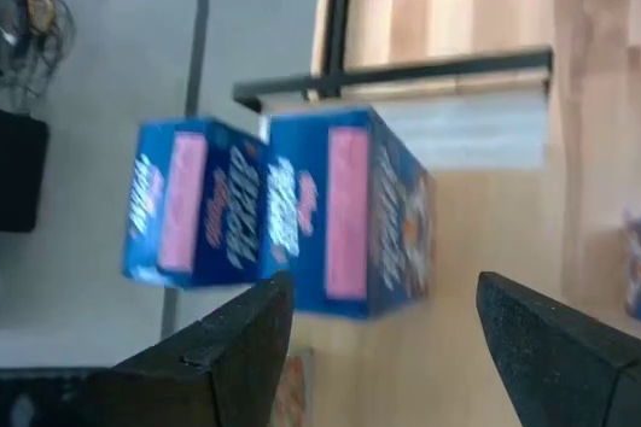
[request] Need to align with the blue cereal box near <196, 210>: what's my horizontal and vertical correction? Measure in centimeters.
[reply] Move the gripper 7.2 centimeters left and 0.6 centimeters up.
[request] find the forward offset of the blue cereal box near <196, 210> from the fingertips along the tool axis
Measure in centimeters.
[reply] 5.1 centimeters along the approach axis.
